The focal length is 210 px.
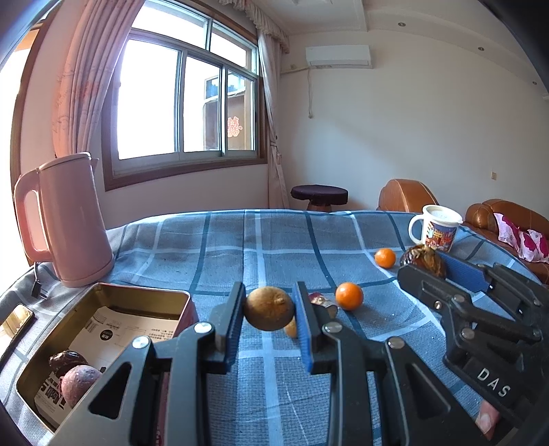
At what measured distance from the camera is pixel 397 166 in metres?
1.975

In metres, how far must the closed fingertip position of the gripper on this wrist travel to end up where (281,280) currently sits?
0.169

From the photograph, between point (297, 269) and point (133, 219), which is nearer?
point (297, 269)

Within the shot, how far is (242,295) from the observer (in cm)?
10.9

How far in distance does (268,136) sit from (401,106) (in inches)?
64.22

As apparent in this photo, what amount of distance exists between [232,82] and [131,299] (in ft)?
7.102

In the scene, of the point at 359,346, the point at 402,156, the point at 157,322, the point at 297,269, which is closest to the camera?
the point at 359,346

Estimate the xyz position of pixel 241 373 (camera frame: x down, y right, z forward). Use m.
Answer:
(0.126, -0.025, 0.160)

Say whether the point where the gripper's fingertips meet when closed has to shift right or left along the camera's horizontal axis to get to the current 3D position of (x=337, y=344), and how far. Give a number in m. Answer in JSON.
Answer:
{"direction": "right", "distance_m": 0.026}

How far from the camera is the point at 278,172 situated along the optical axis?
7.684ft

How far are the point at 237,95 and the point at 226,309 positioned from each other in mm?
2287

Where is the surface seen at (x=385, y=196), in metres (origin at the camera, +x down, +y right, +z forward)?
(-0.333, 1.028, 1.611)

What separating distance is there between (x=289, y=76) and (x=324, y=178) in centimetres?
142.2

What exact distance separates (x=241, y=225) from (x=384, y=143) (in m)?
2.301

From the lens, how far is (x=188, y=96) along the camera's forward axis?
1.280m

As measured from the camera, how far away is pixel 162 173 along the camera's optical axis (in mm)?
1154

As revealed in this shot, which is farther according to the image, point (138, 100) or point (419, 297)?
point (138, 100)

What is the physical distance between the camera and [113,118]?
29.81 inches

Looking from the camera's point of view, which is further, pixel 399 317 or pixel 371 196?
pixel 371 196

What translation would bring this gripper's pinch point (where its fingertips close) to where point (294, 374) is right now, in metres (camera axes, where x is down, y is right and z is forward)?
(0.090, 0.024, 0.027)

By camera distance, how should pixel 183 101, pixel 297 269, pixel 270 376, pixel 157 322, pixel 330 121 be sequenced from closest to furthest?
pixel 270 376, pixel 157 322, pixel 297 269, pixel 183 101, pixel 330 121

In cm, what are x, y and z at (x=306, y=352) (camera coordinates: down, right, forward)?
(4.5, 1.5, 7.1)

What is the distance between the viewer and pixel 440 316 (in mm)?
189

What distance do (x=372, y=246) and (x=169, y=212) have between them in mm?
1240

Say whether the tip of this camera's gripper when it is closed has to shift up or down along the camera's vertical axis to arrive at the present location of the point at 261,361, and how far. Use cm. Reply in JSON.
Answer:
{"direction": "down", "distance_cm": 8.4}

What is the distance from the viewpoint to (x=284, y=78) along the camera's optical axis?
83.73 inches

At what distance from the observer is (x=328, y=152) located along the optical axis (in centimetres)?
228.2
